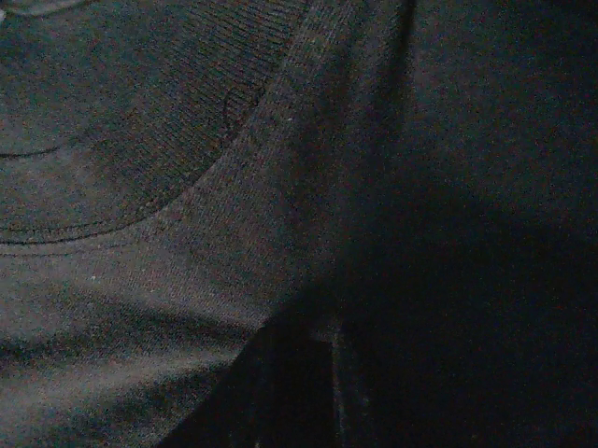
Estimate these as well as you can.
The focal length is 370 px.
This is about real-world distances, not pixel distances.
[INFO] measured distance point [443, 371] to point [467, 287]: 0.022 m
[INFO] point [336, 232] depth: 0.098 m
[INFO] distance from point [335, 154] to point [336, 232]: 0.021 m
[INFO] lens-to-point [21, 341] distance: 0.123 m
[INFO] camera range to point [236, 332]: 0.106 m
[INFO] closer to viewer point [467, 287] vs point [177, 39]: point [467, 287]
